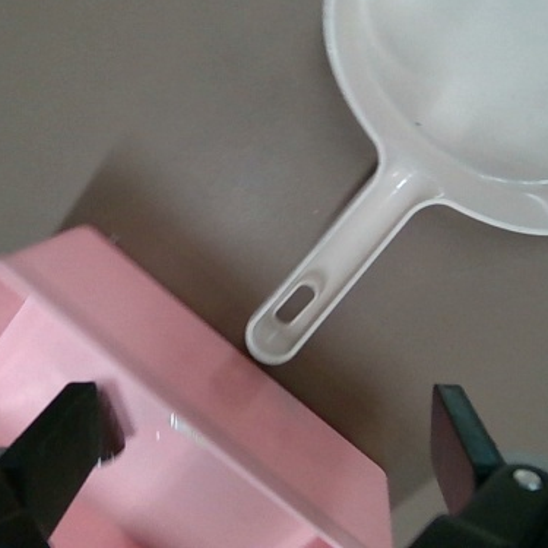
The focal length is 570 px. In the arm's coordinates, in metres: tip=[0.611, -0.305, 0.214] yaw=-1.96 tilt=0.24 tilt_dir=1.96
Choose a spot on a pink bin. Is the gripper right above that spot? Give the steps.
Pink bin: at (224, 481)
Where the gripper would land: (330, 247)
Offset right in the image ≈ -0.097 m
Offset up in the image ≈ -0.228 m
Image right, in the arm's axes = (cos(yaw), sin(yaw)) = (cos(-1.96), sin(-1.96)) = (-0.379, -0.925)
Image up, in the arm's axes = (-sin(yaw), cos(yaw)) = (0.925, -0.379)
Move = offset right · image right + offset up · image up = -0.097 · (-0.379, -0.925) + (-0.228) · (0.925, -0.379) = (-0.174, 0.176) m
Target = tip + move = (0.611, -0.305) + (-0.174, 0.176) = (0.437, -0.129) m
Distance to move = √((-0.174)² + 0.176²) = 0.247 m
Lined up (within 0.02 m)? 0.247 ≥ 0.02, so no
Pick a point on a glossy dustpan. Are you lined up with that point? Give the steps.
Glossy dustpan: at (535, 86)
Where the gripper would land: (330, 247)
Offset right in the image ≈ 0.113 m
Offset up in the image ≈ 0.081 m
Image right, in the arm's axes = (cos(yaw), sin(yaw)) = (cos(-1.96), sin(-1.96)) = (-0.379, -0.925)
Image up, in the arm's axes = (-sin(yaw), cos(yaw)) = (0.925, -0.379)
Move = offset right · image right + offset up · image up = 0.113 · (-0.379, -0.925) + 0.081 · (0.925, -0.379) = (0.032, -0.135) m
Target = tip + move = (0.611, -0.305) + (0.032, -0.135) = (0.643, -0.440) m
Distance to move = √(0.032² + (-0.135)²) = 0.139 m
Lined up (within 0.02 m)? 0.139 ≥ 0.02, so no
